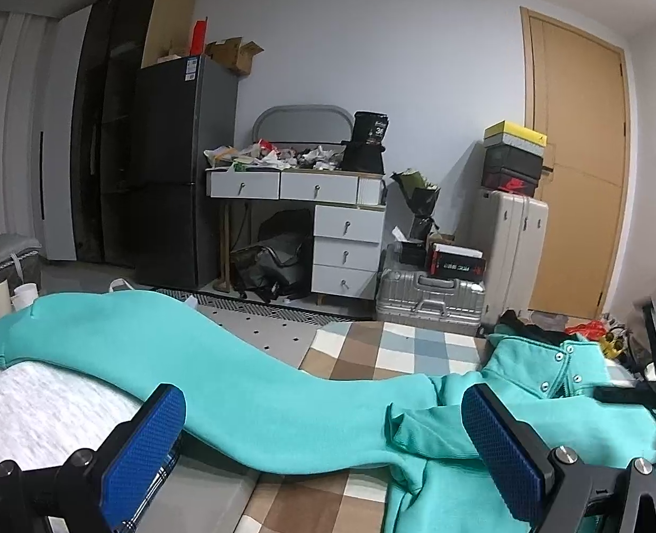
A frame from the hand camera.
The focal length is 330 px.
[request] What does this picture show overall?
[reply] A cluttered room in which two black gripper jaws with blue pads are near a teal garment spread over a bed, with furniture, luggage and a door behind.
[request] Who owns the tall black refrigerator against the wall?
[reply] The photo can't show who owns it.
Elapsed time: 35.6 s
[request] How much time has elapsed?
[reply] 35.6 seconds
[request] Could you figure out which of the spot at pixel (316, 447) and the wooden door seen at (582, 172) is farther away?
[reply] the wooden door seen at (582, 172)
[request] Please tell me the depth of the checked cover seen at (301, 521) as seen from the camera. I need it in m.
[reply] about 0.22 m
[request] Find the depth of the teal sweatshirt seen at (471, 526). I need it in m.
[reply] about 0.20 m
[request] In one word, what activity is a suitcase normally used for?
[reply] Travel
